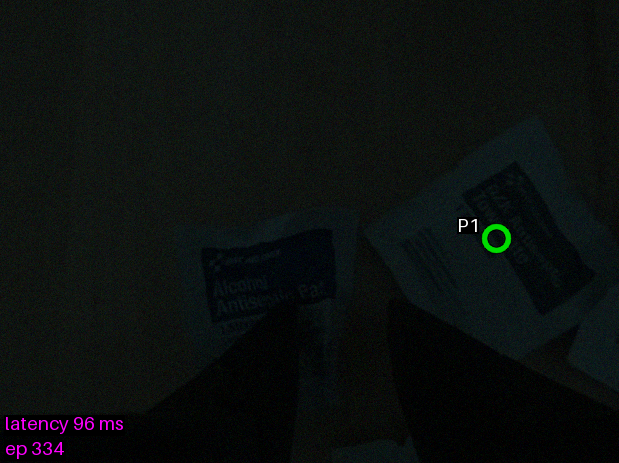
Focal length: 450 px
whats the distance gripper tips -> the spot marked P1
4.4cm
